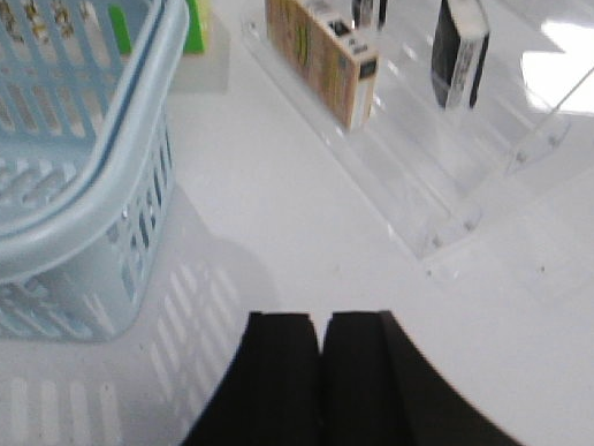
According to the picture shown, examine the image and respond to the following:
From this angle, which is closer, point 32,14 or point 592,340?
point 32,14

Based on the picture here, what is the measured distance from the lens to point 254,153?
0.49m

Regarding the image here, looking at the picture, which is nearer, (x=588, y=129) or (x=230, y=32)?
(x=588, y=129)

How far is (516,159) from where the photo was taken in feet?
1.25

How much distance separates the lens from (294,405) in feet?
0.28

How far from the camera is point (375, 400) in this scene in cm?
8.8

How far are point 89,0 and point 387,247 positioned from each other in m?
0.27

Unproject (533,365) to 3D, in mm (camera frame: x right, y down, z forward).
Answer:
(164, 99, 396)

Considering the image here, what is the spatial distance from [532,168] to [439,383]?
44.9cm

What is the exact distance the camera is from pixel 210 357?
0.40m

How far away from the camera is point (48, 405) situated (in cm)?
38.0

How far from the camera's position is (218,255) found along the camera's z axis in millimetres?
440

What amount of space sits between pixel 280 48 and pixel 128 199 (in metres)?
0.34

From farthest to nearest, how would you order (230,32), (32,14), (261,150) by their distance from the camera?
(230,32), (261,150), (32,14)

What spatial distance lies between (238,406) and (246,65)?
50.8 cm

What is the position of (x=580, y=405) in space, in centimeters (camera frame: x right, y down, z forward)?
(18.9, 12.1, 38.2)

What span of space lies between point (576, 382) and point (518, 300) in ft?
0.21

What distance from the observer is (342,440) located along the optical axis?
0.08 meters

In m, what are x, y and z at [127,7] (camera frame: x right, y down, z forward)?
(-0.108, -0.138, 0.362)

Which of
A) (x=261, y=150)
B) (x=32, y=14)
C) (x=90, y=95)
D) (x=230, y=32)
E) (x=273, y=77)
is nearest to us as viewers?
(x=32, y=14)

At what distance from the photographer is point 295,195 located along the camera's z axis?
18.58 inches
